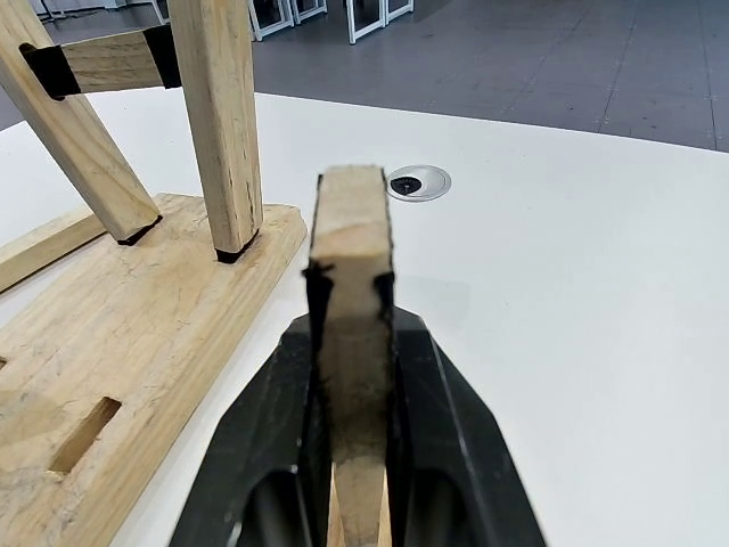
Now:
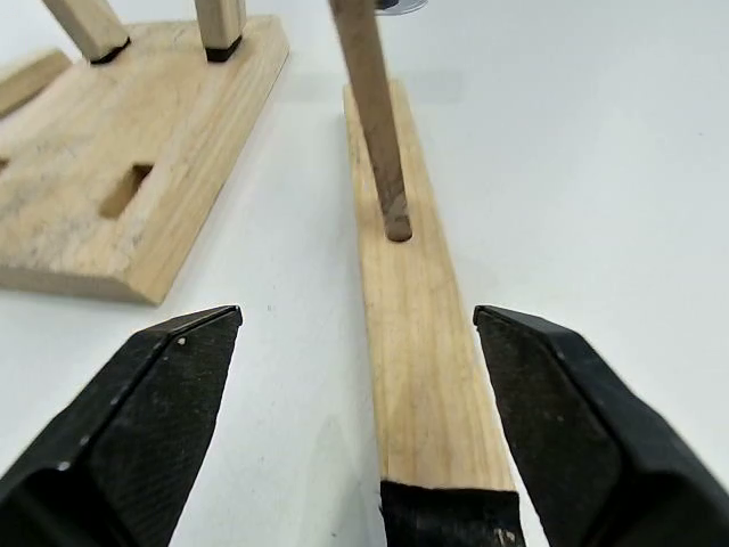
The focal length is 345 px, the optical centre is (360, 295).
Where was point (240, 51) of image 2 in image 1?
[252, 251]
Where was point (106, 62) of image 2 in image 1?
[131, 243]
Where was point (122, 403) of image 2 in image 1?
on the gripper
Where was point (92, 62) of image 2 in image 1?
[119, 241]
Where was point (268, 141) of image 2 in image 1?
[259, 345]
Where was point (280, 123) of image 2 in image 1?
[277, 322]
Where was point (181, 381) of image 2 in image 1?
on the gripper
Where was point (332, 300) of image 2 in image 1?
out of view
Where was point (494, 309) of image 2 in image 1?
on the gripper
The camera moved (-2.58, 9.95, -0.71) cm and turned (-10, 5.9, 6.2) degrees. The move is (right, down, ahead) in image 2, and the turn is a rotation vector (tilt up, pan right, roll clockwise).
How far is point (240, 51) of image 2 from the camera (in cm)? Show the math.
In image 1: (252, 251)
Lens distortion: small
With the camera's turn undone = (252, 251) rotated by (10, -5.9, -6.2) degrees = (199, 200)
Shift in y = 200 - 51 = 149 px
Pixels from centre = 200 - 295 = -95 px
Depth = (focal length · move down - pixels from centre · move ahead) / shift = (345 · 9.95 - (-95) · (-0.71)) / 149 = (3432.75 - 67.45) / 149 = 3365.3 / 149 = 22.6 cm
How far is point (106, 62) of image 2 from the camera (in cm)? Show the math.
In image 1: (131, 243)
Lens distortion: small
With the camera's turn undone = (131, 243) rotated by (10, -5.9, -6.2) degrees = (57, 203)
Shift in y = 203 - 62 = 141 px
Pixels from centre = 203 - 295 = -92 px
Depth = (focal length · move down - pixels from centre · move ahead) / shift = (345 · 9.95 - (-92) · (-0.71)) / 141 = (3432.75 - 65.32) / 141 = 3367.43 / 141 = 23.9 cm
